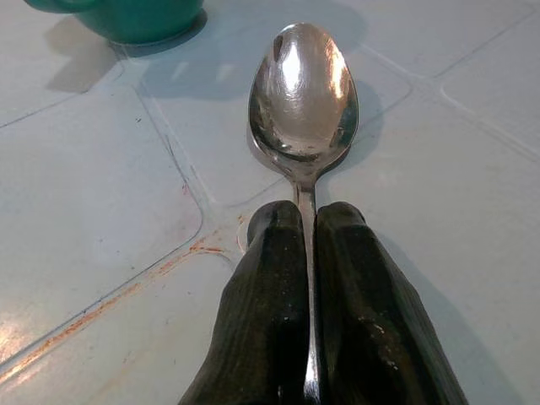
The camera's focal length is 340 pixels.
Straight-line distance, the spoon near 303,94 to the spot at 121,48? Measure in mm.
Best guess: 121 millimetres.

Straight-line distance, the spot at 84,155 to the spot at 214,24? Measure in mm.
Best guess: 115 millimetres.

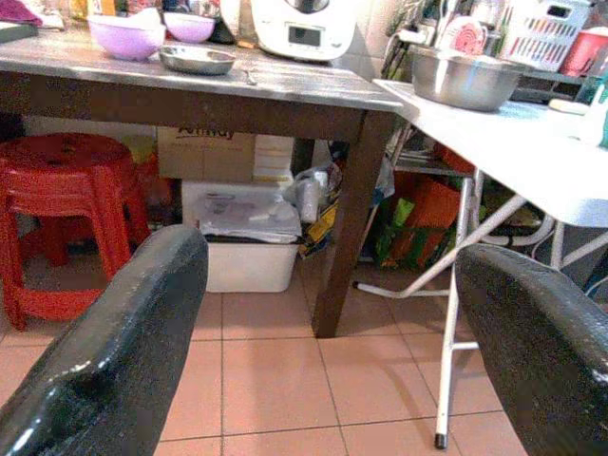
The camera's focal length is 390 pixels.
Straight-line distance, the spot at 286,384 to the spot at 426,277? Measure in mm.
Best guess: 488 millimetres.

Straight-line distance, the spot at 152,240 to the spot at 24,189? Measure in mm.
Best guess: 1003 millimetres.

